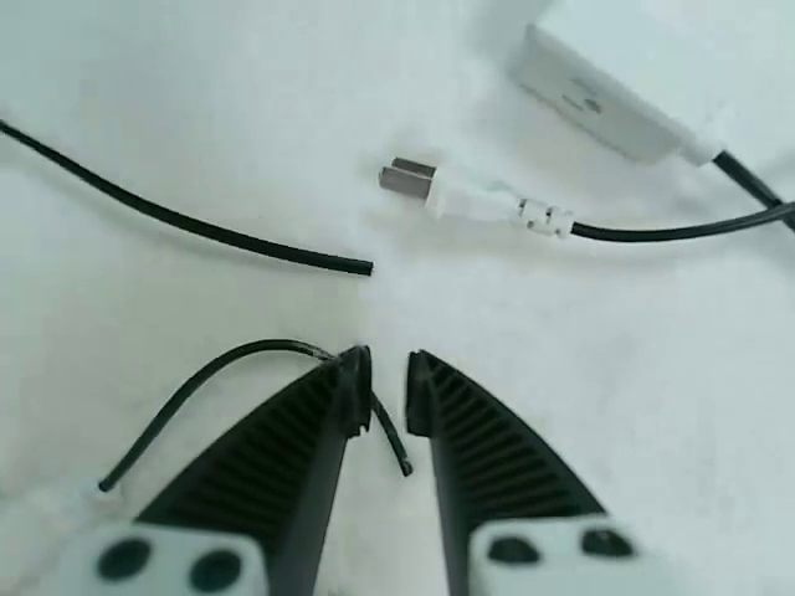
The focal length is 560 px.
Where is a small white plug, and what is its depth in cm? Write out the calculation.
Position in the image: (454, 193)
Edge pixels: (380, 181), (573, 216)
Apparent span = √((573 - 380)² + (216 - 181)²) = 196 px
Real span ≈ 5.2 cm
Depth = focal length × real span / apparent span = 560 × 5.2 / 196 = 14.9 cm
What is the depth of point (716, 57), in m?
0.155
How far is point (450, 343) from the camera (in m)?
0.167
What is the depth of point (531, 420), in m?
0.165
